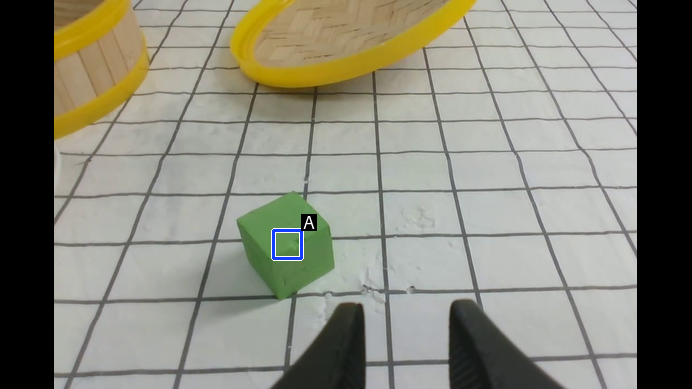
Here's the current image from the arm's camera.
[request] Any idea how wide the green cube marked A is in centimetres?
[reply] 4.6 centimetres.
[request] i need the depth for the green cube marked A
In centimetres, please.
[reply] 24.2 centimetres.
